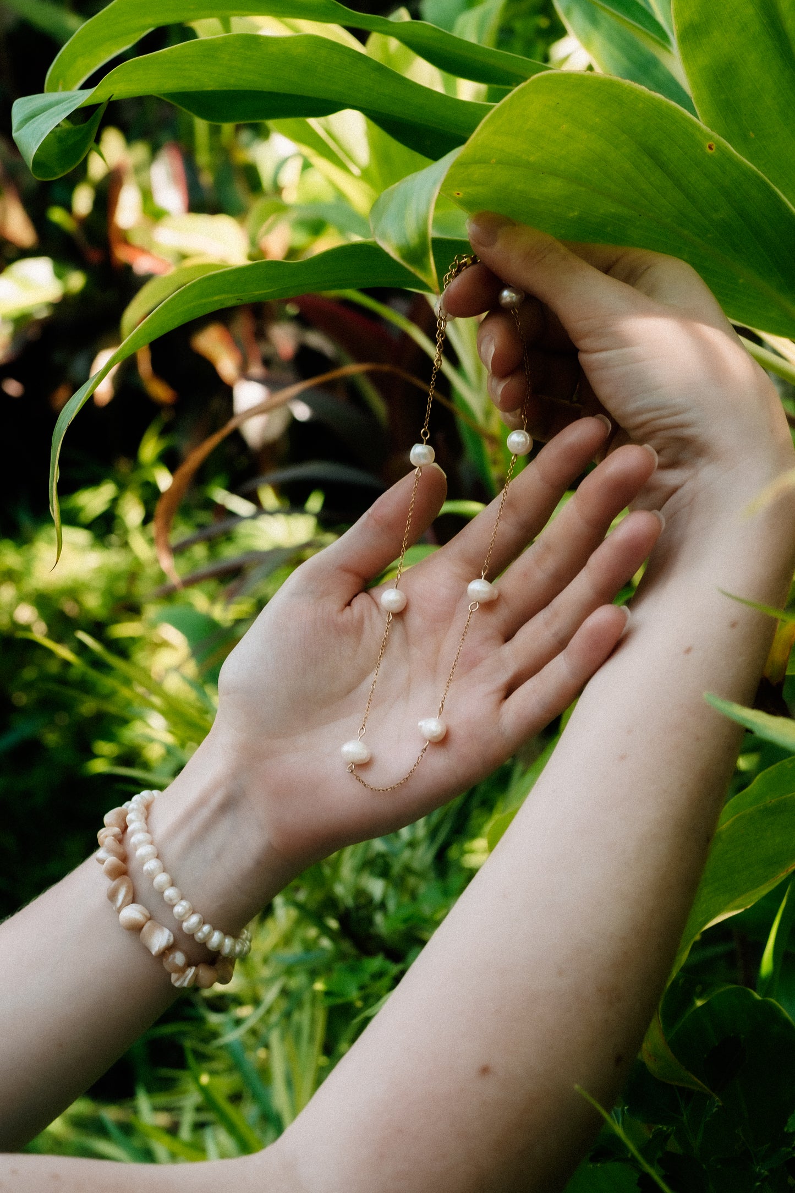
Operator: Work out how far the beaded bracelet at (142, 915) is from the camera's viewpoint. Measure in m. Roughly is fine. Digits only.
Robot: 0.45
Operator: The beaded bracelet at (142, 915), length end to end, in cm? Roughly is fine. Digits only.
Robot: 8
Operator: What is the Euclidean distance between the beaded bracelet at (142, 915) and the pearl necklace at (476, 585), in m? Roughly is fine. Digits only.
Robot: 0.18
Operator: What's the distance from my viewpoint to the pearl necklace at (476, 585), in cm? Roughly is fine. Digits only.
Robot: 46
